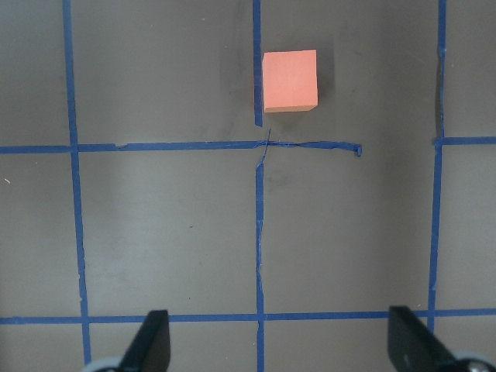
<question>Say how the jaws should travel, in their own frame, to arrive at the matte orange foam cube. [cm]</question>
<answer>Estimate: 3.1 cm right, 16.1 cm up and 26.2 cm forward.</answer>
